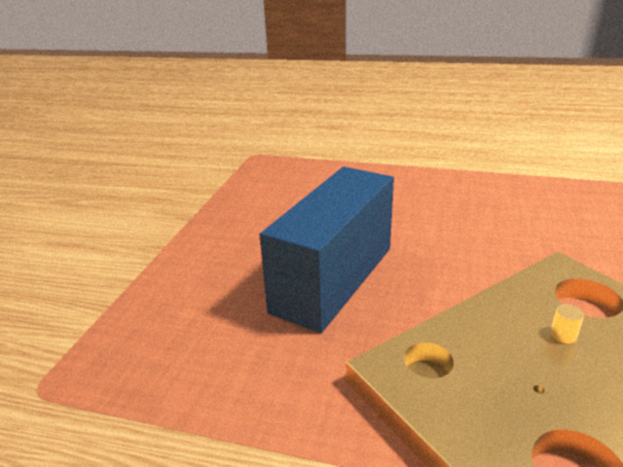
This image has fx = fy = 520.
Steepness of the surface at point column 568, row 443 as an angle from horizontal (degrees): 90
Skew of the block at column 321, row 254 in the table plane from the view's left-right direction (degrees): 60
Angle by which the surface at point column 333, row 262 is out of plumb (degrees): 0
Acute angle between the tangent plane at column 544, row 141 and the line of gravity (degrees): 90
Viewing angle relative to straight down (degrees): 59
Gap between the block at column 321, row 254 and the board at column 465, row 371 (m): 0.04
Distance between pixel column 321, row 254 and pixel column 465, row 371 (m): 0.09
